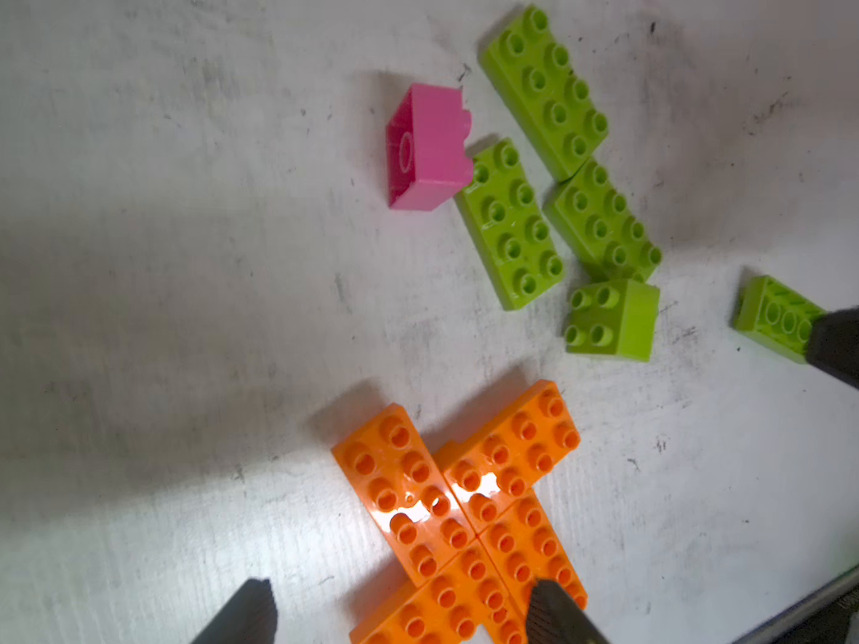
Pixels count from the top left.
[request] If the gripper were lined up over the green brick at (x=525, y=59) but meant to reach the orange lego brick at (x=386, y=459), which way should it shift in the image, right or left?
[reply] Left
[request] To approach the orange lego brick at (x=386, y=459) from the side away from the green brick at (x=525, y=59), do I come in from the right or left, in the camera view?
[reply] Left
